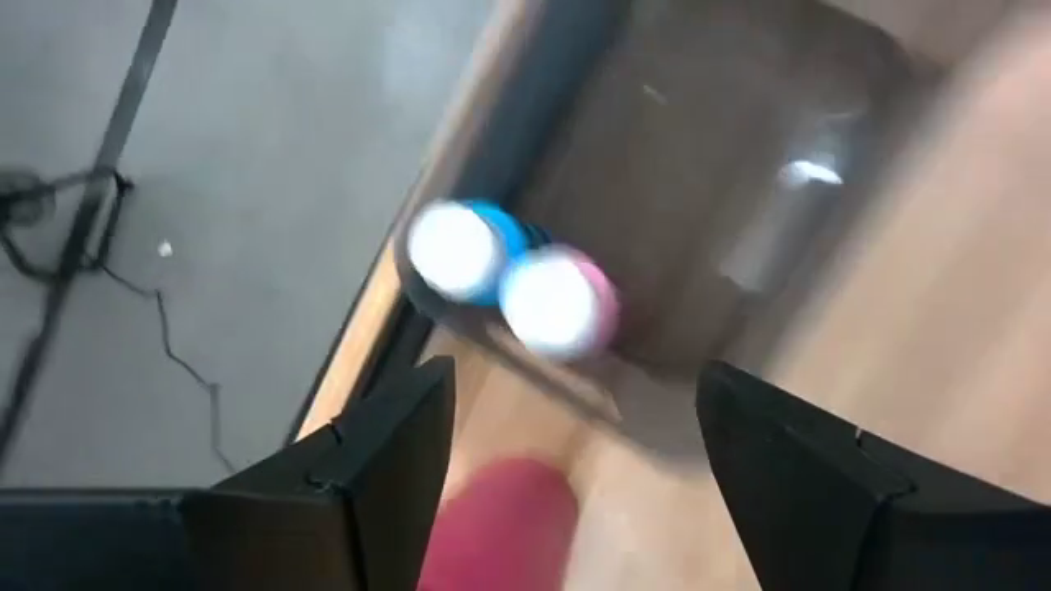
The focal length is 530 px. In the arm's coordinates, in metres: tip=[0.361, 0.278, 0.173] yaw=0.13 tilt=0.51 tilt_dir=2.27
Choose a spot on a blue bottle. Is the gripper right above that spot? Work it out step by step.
Blue bottle: at (468, 251)
Spot straight below the gripper: (643, 364)
Error right in the image ≈ -0.039 m
Error up in the image ≈ 0.037 m
Image right, in the arm's axes = (cos(yaw), sin(yaw)) = (cos(0.13), sin(0.13)) = (0.992, 0.130)
Image up, in the arm's axes = (-sin(yaw), cos(yaw)) = (-0.130, 0.992)
Move = error right * image right + error up * image up = -0.039 * (0.992, 0.130) + 0.037 * (-0.130, 0.992) = (-0.043, 0.032) m
Target = tip + move = (0.361, 0.278) + (-0.043, 0.032) = (0.318, 0.310) m
Distance to move = sqrt((-0.043)^2 + 0.032^2) = 0.054 m
Lined up (within 0.02 m)? 0.054 >= 0.02, so no
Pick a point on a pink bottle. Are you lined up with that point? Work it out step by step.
Pink bottle: at (557, 299)
Spot straight below the gripper: (643, 364)
Error right in the image ≈ -0.013 m
Error up in the image ≈ 0.023 m
Image right, in the arm's axes = (cos(yaw), sin(yaw)) = (cos(0.13), sin(0.13)) = (0.992, 0.130)
Image up, in the arm's axes = (-sin(yaw), cos(yaw)) = (-0.130, 0.992)
Move = error right * image right + error up * image up = -0.013 * (0.992, 0.130) + 0.023 * (-0.130, 0.992) = (-0.016, 0.021) m
Target = tip + move = (0.361, 0.278) + (-0.016, 0.021) = (0.345, 0.299) m
Distance to move = sqrt((-0.016)^2 + 0.021^2) = 0.026 m
Lined up (within 0.02 m)? 0.026 >= 0.02, so no
